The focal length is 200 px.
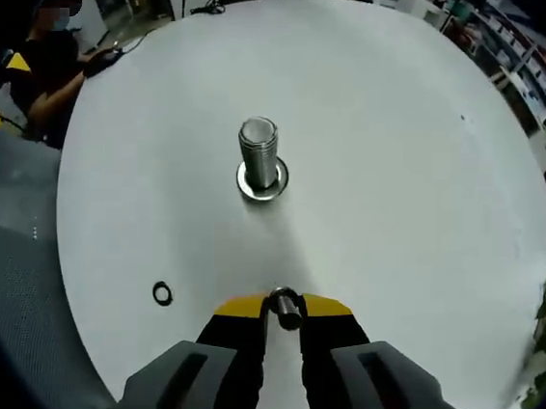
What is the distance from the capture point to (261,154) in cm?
9.9

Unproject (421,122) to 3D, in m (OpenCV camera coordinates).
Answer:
(0.177, -0.098, 0.182)

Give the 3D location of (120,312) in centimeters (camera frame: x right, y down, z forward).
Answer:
(-13.3, 9.3, 12.0)

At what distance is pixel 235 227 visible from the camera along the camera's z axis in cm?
14.5

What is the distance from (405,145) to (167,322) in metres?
0.269

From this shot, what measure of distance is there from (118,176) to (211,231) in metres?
0.119

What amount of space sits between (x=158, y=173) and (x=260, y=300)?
136 mm

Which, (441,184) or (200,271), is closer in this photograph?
(200,271)

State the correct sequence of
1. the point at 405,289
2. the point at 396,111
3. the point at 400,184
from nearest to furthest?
the point at 405,289, the point at 400,184, the point at 396,111

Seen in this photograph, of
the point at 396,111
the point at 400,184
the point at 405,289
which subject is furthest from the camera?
the point at 396,111

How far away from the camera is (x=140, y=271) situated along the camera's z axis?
133 mm

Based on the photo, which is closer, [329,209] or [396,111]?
[329,209]

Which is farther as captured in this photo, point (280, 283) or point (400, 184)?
point (400, 184)

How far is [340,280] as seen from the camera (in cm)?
13.4

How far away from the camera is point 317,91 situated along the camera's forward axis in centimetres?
18.7

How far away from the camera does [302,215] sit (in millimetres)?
148

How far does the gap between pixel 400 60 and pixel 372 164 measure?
0.830 ft

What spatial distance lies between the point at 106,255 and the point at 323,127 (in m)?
0.231

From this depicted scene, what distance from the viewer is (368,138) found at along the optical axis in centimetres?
17.0

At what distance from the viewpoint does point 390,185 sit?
157mm

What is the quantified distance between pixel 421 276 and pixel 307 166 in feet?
0.453

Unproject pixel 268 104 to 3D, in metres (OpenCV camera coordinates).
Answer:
(-0.004, -0.096, 0.180)

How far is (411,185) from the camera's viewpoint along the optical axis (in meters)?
0.157
